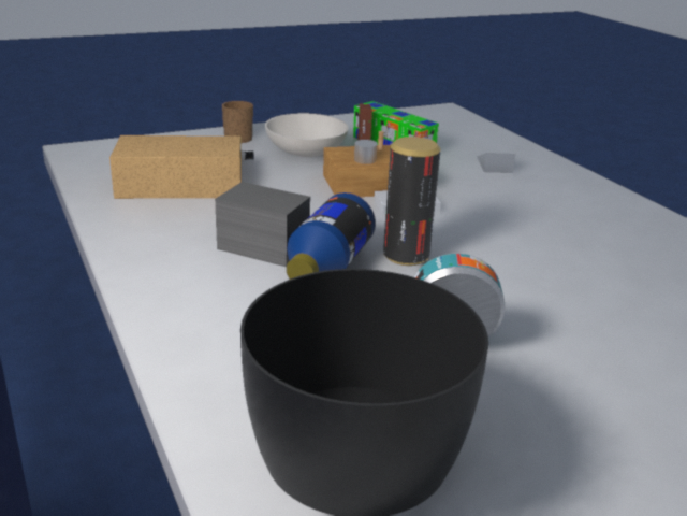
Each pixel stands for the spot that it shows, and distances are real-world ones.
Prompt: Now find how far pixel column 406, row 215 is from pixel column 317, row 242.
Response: about 4.3in

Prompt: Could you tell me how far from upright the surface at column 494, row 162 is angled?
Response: about 0 degrees

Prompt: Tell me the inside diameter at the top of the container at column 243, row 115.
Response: about 1.7in

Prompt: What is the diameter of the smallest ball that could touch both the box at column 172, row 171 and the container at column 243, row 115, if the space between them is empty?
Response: about 5.1in

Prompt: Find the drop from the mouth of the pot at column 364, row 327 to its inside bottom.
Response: about 4.1in

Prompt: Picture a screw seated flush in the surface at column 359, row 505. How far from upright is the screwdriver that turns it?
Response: about 75 degrees

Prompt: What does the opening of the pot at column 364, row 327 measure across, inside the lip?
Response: about 6.6in

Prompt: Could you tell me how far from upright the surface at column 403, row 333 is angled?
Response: about 7 degrees

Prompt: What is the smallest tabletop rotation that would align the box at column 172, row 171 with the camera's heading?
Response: about 83 degrees

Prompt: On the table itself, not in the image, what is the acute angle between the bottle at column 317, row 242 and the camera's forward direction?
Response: about 20 degrees

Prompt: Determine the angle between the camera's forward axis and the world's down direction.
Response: about 62 degrees

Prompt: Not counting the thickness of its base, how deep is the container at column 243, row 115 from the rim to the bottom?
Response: about 1.9in

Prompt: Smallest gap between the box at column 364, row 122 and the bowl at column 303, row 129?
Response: about 0.7in

